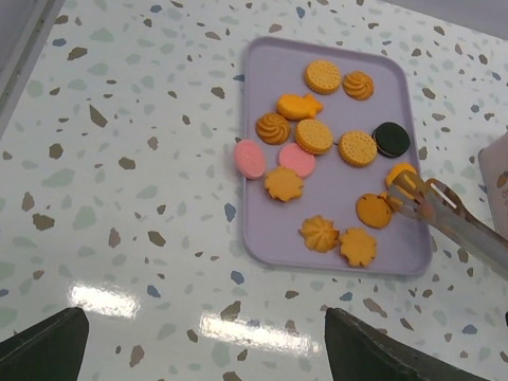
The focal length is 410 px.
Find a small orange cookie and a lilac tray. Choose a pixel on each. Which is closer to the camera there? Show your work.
Small orange cookie: pixel (285, 183), depth ≈ 45.5 cm
Lilac tray: pixel (277, 61), depth ≈ 53.1 cm
Compare the depths: 45.5 < 53.1
Answer: small orange cookie
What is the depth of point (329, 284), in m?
0.443
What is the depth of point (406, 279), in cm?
46.2
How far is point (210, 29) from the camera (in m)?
0.530
